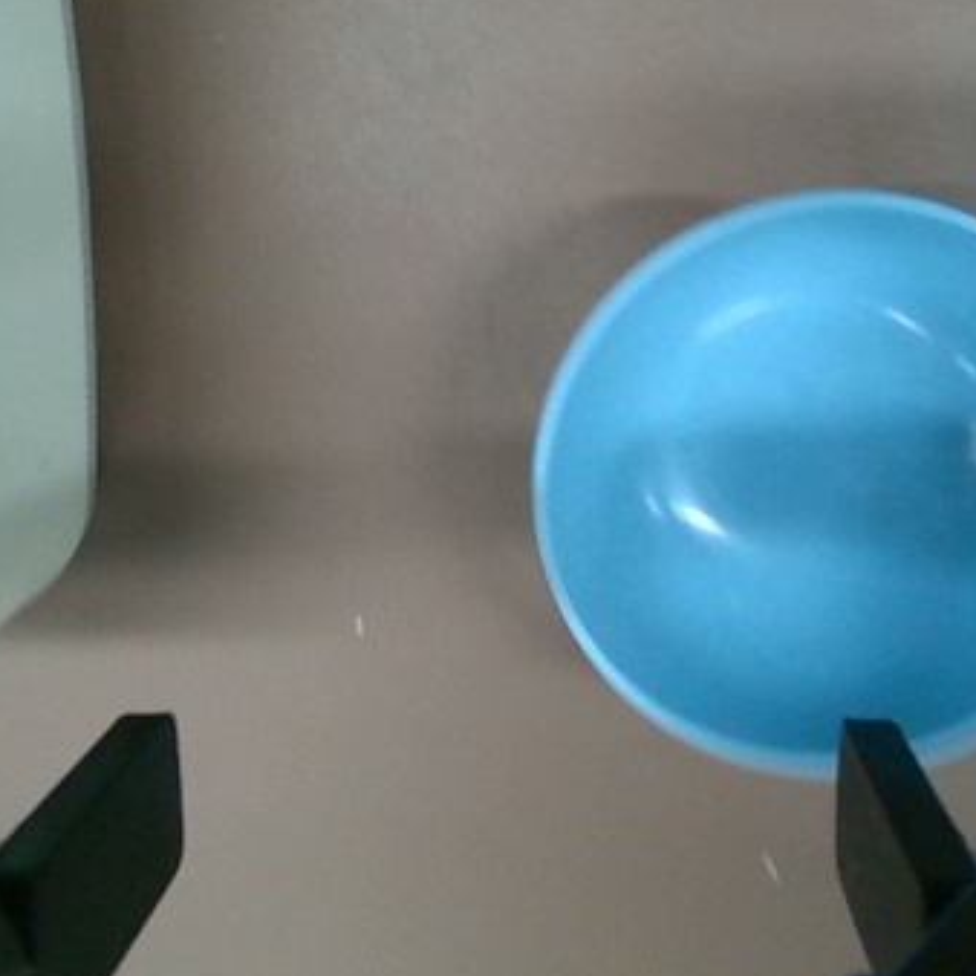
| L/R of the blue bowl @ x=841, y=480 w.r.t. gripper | Right |
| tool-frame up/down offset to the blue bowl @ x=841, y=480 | Up 2.1 cm |
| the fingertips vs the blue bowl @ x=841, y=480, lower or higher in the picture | Lower |
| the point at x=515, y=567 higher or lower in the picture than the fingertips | Higher |
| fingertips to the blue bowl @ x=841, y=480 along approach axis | 12.4 cm |
